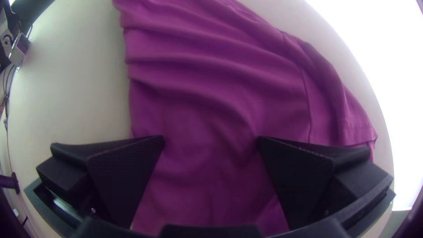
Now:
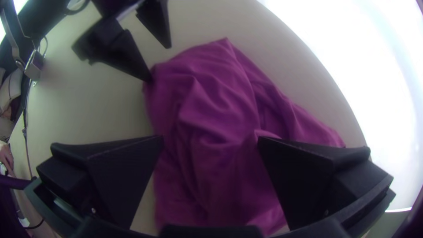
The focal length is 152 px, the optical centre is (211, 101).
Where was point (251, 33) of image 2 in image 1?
out of view
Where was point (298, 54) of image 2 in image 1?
[320, 26]
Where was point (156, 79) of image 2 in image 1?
moved
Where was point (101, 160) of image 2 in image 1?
on the gripper
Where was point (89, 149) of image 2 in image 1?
on the gripper
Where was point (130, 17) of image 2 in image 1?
out of view
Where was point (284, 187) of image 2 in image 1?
on the gripper
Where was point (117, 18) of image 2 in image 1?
out of view
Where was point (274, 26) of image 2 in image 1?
out of view
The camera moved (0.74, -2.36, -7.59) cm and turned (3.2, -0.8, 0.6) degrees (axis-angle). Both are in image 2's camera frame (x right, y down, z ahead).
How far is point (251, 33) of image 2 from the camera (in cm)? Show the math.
Match in image 1: out of view, so can't triangulate
Estimated depth ≈ 27.4 cm
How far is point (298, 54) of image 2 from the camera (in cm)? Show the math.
Match in image 1: (320, 26)
Lens distortion: too large to triangulate
Estimated depth ≈ 26.3 cm
